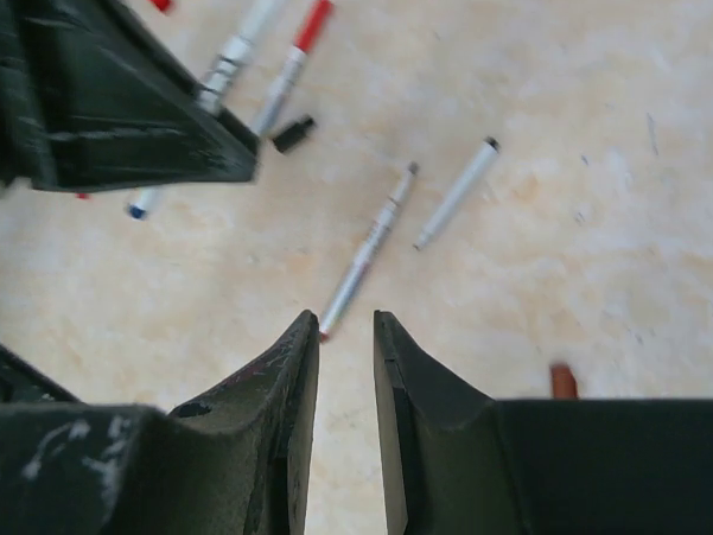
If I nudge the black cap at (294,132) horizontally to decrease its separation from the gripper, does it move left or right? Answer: Right
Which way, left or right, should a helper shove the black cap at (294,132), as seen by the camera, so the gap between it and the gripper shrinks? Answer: Right
